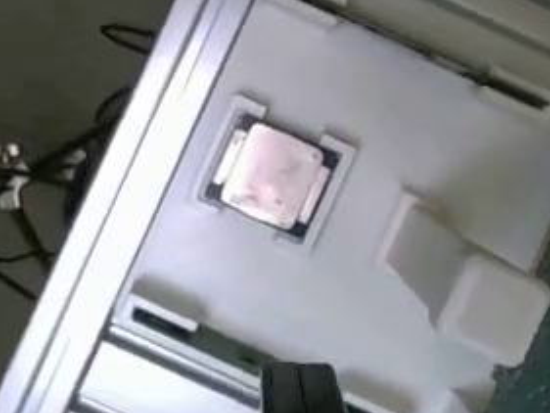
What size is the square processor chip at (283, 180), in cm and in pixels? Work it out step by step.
Real size ≈ 5.0 cm
Endpoints: (223, 153), (319, 196)
Size in pixels = √((319 - 223)² + (196 - 153)²) = 105 px
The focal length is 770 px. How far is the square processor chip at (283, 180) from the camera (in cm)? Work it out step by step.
Depth = focal length · real size / size in pixels = 770 · 5.0 / 105 = 36.7 cm
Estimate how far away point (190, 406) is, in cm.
38.6
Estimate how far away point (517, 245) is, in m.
0.376
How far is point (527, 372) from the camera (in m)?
0.334
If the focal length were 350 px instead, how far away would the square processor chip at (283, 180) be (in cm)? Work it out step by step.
Depth = focal length · real size / size in pixels = 350 · 5.0 / 105 = 16.7 cm
